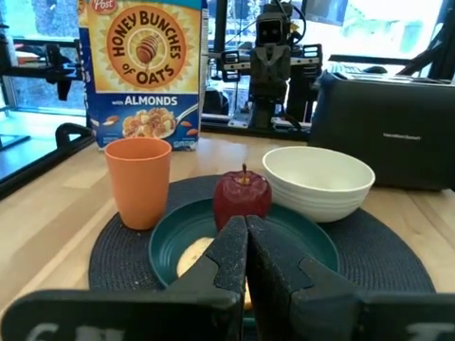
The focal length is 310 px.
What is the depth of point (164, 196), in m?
0.394
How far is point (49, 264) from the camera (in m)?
0.341
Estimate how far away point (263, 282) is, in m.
0.078
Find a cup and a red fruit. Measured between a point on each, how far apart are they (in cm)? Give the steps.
Cup: pixel (138, 209), depth ≈ 37.9 cm
Red fruit: pixel (244, 192), depth ≈ 34.4 cm
Gap across the image ≈ 12.9 cm
Depth gap = 37.9 - 34.4 = 3.5 cm
Distance = √(gap across the image² + depth gap²) = √(12.9² + 3.5²) = 13.4 cm
